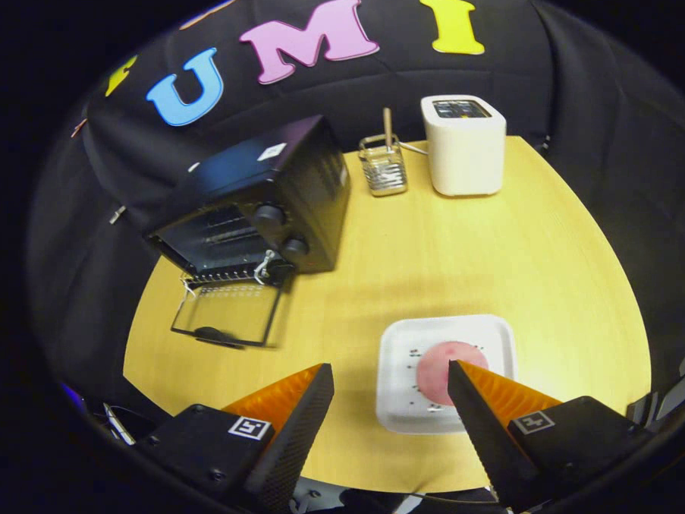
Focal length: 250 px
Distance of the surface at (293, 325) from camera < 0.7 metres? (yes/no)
yes

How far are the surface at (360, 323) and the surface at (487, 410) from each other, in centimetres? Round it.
approx 25 centimetres

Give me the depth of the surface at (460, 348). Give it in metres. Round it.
It's roughly 0.23 metres from the lens.

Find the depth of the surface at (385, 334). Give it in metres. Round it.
Maybe 0.28 metres.

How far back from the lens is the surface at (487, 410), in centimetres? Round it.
7 centimetres.

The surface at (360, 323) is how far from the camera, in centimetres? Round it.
That's 31 centimetres.

